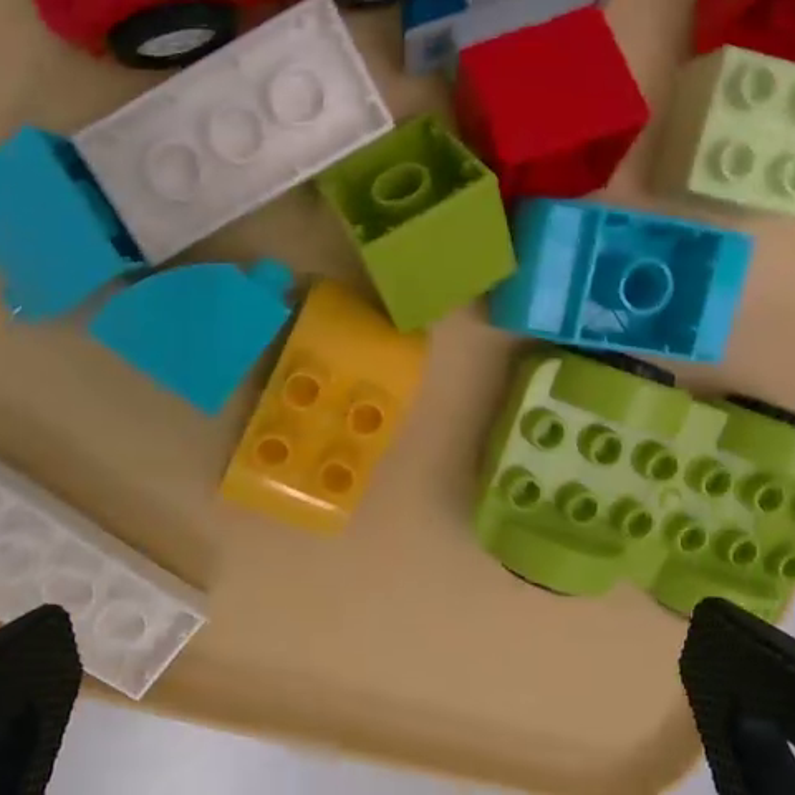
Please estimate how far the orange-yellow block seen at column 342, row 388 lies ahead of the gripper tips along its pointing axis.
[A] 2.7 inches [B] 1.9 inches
[A]
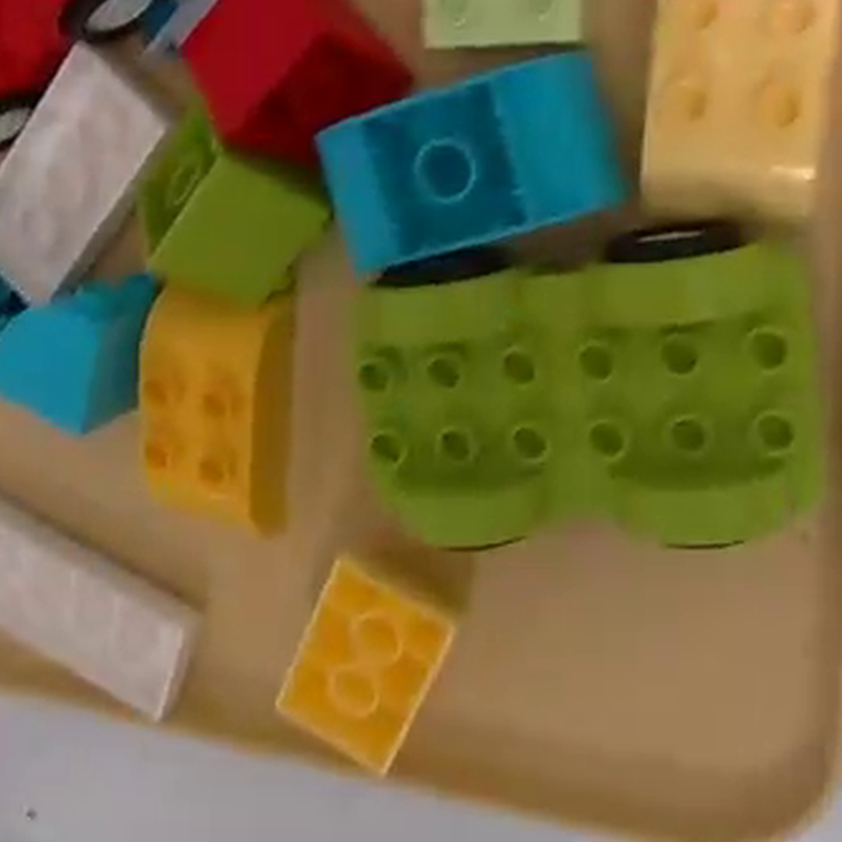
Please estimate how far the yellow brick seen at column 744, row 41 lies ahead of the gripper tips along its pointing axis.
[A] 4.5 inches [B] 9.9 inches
[A]
